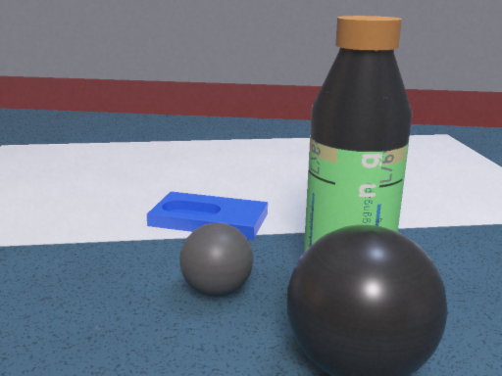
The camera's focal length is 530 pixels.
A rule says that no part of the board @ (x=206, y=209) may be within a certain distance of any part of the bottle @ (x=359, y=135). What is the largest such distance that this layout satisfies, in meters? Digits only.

0.049

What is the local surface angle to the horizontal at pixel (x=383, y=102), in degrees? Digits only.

67

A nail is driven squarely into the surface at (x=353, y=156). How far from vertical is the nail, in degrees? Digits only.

90

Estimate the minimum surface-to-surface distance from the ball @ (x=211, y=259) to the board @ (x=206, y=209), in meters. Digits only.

0.046

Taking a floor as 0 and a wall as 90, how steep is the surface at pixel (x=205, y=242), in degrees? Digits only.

36

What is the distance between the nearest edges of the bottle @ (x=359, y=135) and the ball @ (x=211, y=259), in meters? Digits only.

0.029

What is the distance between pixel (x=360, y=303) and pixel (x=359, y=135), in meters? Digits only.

0.086

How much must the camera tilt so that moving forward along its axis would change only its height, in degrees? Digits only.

68

